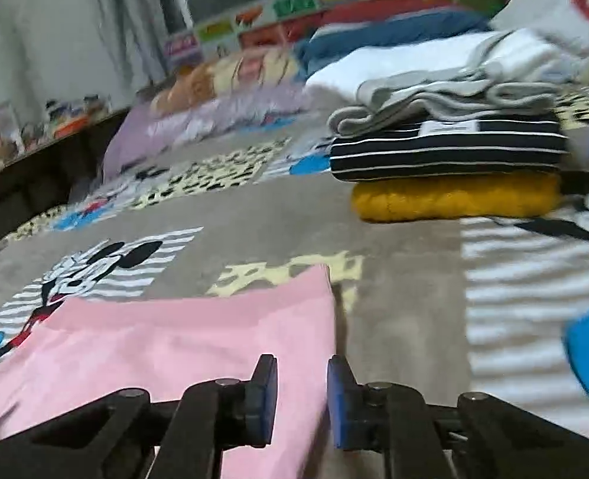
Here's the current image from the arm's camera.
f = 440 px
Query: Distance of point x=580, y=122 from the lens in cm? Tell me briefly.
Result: I'd estimate 49.8 cm.
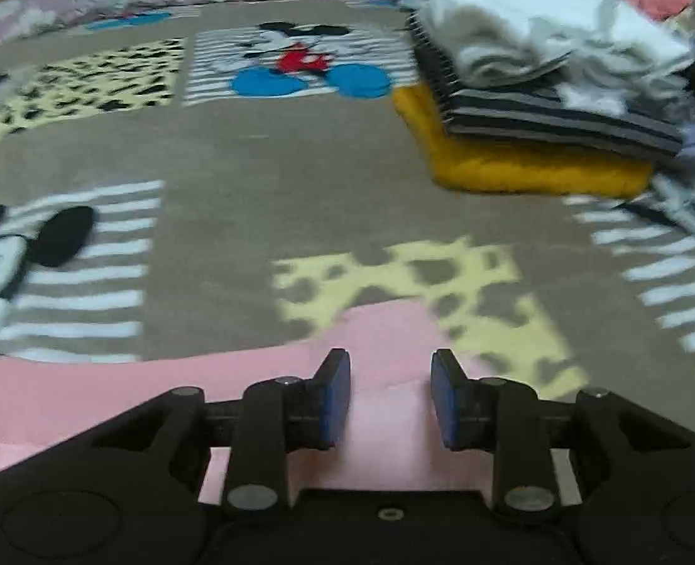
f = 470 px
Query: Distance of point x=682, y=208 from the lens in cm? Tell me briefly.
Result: I'd estimate 32.4 cm.
